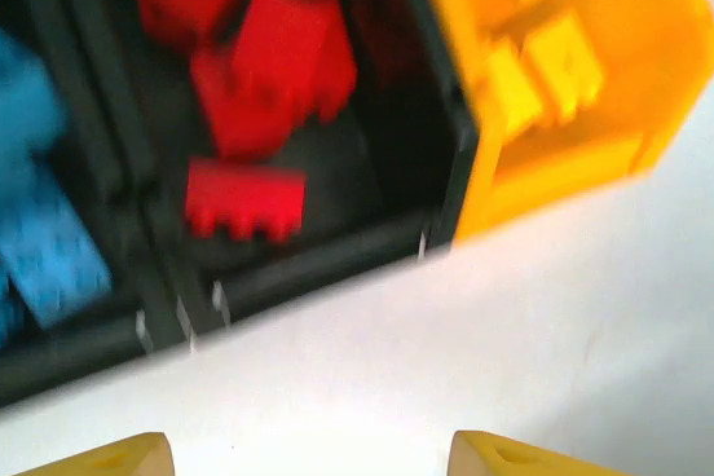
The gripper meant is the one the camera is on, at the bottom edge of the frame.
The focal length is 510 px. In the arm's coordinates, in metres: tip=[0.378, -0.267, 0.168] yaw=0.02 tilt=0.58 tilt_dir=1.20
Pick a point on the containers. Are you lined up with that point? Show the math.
Containers: at (314, 277)
Where the gripper would land: (234, 370)
Offset right in the picture ≈ 0.030 m
Offset up in the picture ≈ 0.040 m
Picture right, in the arm's axes = (cos(yaw), sin(yaw)) = (cos(0.02), sin(0.02)) = (1.000, 0.020)
Picture up, in the arm's axes = (-sin(yaw), cos(yaw)) = (-0.020, 1.000)
Move = offset right × picture right + offset up × picture up = 0.030 × (1.000, 0.020) + 0.040 × (-0.020, 1.000) = (0.029, 0.041) m
Goal = tip + move = (0.378, -0.267) + (0.029, 0.041) = (0.407, -0.226) m
Length of the move = √(0.029² + 0.041²) = 0.050 m
Lined up (within 0.02 m)? 0.050 ≥ 0.02, so no
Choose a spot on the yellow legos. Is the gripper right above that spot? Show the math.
Yellow legos: at (534, 64)
Where the gripper would land: (234, 370)
Offset right in the picture ≈ 0.139 m
Offset up in the picture ≈ 0.141 m
Picture right, in the arm's axes = (cos(yaw), sin(yaw)) = (cos(0.02), sin(0.02)) = (1.000, 0.020)
Picture up, in the arm's axes = (-sin(yaw), cos(yaw)) = (-0.020, 1.000)
Move = offset right × picture right + offset up × picture up = 0.139 × (1.000, 0.020) + 0.141 × (-0.020, 1.000) = (0.136, 0.144) m
Goal = tip + move = (0.378, -0.267) + (0.136, 0.144) = (0.514, -0.123) m
Length of the move = √(0.136² + 0.144²) = 0.198 m
Lined up (within 0.02 m)? 0.198 ≥ 0.02, so no
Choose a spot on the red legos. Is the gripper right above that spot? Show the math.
Red legos: at (263, 64)
Where the gripper would land: (234, 370)
Offset right in the picture ≈ 0.006 m
Offset up in the picture ≈ 0.121 m
Picture right, in the arm's axes = (cos(yaw), sin(yaw)) = (cos(0.02), sin(0.02)) = (1.000, 0.020)
Picture up, in the arm's axes = (-sin(yaw), cos(yaw)) = (-0.020, 1.000)
Move = offset right × picture right + offset up × picture up = 0.006 × (1.000, 0.020) + 0.121 × (-0.020, 1.000) = (0.004, 0.121) m
Goal = tip + move = (0.378, -0.267) + (0.004, 0.121) = (0.382, -0.146) m
Length of the move = √(0.004² + 0.121²) = 0.121 m
Lined up (within 0.02 m)? 0.121 ≥ 0.02, so no
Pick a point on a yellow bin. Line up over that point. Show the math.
Yellow bin: at (560, 173)
Where the gripper would land: (234, 370)
Offset right in the picture ≈ 0.145 m
Offset up in the picture ≈ 0.087 m
Picture right, in the arm's axes = (cos(yaw), sin(yaw)) = (cos(0.02), sin(0.02)) = (1.000, 0.020)
Picture up, in the arm's axes = (-sin(yaw), cos(yaw)) = (-0.020, 1.000)
Move = offset right × picture right + offset up × picture up = 0.145 × (1.000, 0.020) + 0.087 × (-0.020, 1.000) = (0.143, 0.090) m
Goal = tip + move = (0.378, -0.267) + (0.143, 0.090) = (0.521, -0.177) m
Length of the move = √(0.143² + 0.090²) = 0.169 m
Already lined up (within 0.02 m)? 0.169 ≥ 0.02, so no
